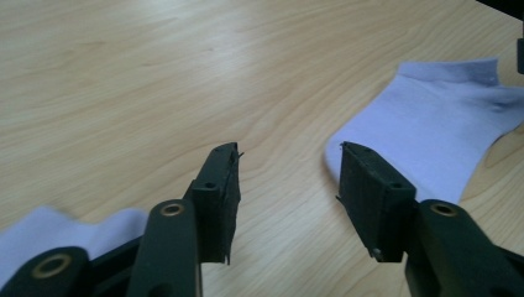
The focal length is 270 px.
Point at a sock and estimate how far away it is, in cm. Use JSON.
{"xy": [431, 124], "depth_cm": 19.5}
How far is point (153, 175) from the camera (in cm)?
16.3
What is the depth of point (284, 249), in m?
0.142
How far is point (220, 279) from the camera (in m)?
0.132
